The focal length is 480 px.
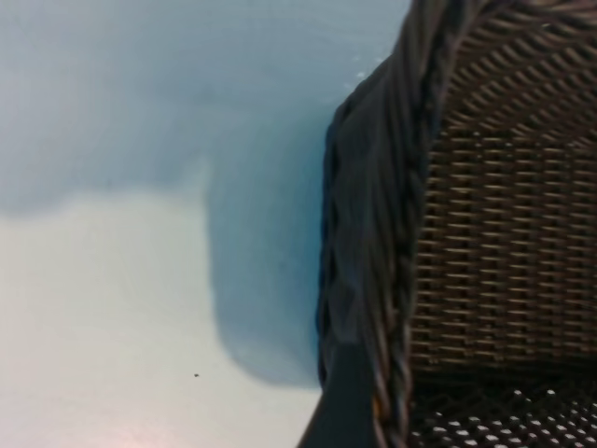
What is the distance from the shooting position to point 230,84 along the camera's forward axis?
0.732 ft

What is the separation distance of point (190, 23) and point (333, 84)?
0.244ft

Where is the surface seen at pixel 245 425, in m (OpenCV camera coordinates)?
(-0.029, 0.104, 0.237)

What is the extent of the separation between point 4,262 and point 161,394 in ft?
0.284

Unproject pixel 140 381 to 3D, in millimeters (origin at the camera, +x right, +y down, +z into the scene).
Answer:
(-72, 75, 213)

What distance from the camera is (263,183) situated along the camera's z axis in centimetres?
23.3

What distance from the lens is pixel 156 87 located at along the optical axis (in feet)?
0.687

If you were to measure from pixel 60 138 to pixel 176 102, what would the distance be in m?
0.049

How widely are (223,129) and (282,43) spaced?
0.051m

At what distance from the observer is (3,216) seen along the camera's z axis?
0.189 meters

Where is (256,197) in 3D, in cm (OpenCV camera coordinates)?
(-2.3, -0.7, 23.2)

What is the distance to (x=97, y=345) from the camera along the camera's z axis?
205 mm

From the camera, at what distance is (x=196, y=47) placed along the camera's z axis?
0.215 metres

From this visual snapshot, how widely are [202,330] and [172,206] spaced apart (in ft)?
0.195

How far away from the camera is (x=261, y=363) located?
23.9 cm

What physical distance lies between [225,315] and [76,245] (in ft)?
0.238

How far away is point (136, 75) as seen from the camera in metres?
0.206

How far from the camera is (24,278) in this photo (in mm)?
192
